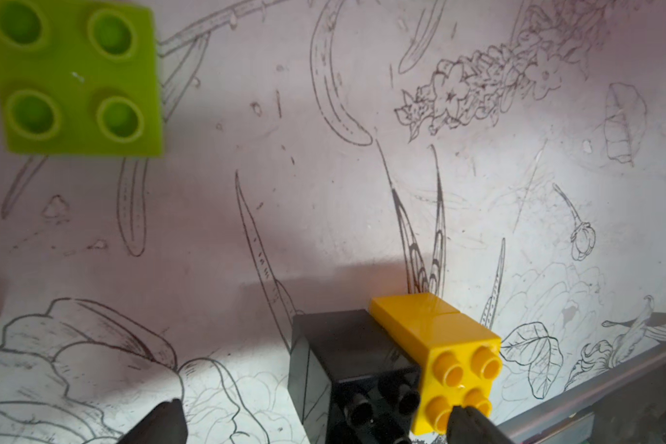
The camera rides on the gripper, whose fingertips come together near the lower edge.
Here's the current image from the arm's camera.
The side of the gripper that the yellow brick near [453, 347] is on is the right.
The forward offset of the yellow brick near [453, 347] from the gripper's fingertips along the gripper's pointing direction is 1.9 cm.
